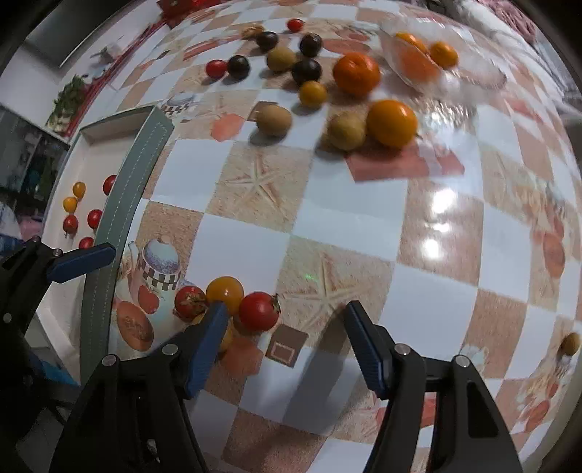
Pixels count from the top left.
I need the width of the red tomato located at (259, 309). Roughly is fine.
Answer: Around 0.02 m across.
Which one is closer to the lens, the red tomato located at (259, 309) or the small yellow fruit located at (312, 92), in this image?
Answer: That would be the red tomato.
